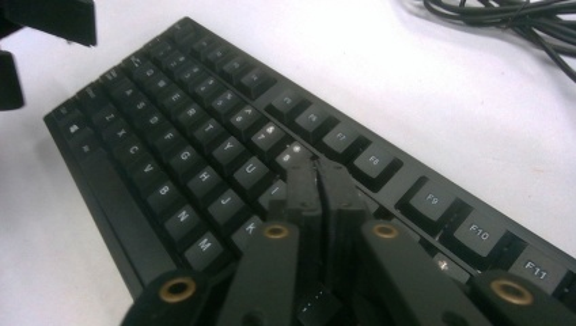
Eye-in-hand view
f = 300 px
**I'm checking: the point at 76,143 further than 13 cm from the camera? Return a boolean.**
True

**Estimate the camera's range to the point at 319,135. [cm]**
14 cm.

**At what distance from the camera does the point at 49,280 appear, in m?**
0.15 m.

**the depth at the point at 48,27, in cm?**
15 cm.

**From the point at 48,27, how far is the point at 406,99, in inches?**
8 in.

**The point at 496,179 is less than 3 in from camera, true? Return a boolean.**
False

